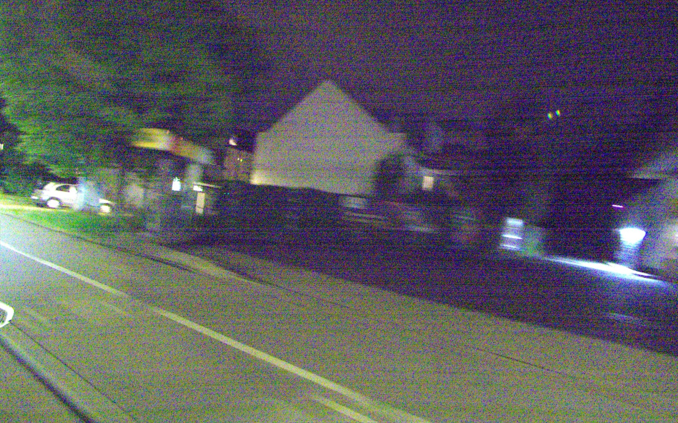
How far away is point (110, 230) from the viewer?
9704 millimetres

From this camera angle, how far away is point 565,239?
122 feet

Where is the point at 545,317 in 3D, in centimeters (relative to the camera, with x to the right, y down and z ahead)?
(359, 163, 611)

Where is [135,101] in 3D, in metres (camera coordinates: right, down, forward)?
(-5.73, -3.22, 9.73)

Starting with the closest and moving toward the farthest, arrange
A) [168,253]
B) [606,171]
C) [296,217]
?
1. [168,253]
2. [296,217]
3. [606,171]

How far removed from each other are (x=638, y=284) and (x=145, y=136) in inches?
663

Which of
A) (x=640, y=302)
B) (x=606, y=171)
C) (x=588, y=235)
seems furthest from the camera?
(x=588, y=235)

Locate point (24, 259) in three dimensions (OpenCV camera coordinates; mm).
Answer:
(-5587, 664, 6170)

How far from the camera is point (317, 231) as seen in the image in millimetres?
12828

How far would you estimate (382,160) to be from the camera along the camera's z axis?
18.3 metres

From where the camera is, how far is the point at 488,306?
6.49m

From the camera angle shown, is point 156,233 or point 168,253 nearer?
point 168,253

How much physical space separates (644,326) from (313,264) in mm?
6527

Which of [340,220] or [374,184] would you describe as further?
[374,184]

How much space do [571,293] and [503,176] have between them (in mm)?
17887

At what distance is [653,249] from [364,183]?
15255mm

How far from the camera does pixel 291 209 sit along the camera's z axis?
504 inches

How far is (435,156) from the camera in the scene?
2111 cm

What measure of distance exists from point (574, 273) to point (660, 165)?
773 centimetres

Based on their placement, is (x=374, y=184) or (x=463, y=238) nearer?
(x=463, y=238)

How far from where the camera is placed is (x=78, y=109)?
8215 mm

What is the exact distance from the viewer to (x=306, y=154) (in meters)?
21.0

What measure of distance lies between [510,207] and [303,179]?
14162 mm
